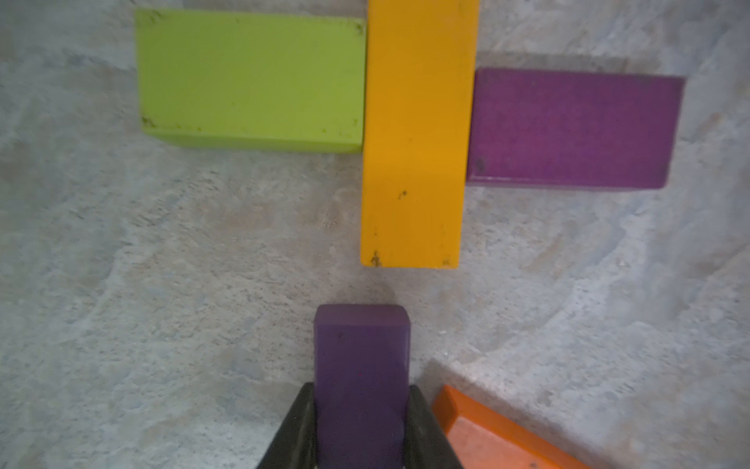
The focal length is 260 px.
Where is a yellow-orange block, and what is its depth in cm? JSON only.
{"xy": [413, 134], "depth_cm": 7.1}
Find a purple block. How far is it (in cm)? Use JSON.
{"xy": [361, 353], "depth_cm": 7.7}
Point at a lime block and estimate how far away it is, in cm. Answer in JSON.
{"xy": [252, 78], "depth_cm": 6.9}
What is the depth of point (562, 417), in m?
0.098
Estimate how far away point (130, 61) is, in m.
0.080
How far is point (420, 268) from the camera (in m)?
0.090
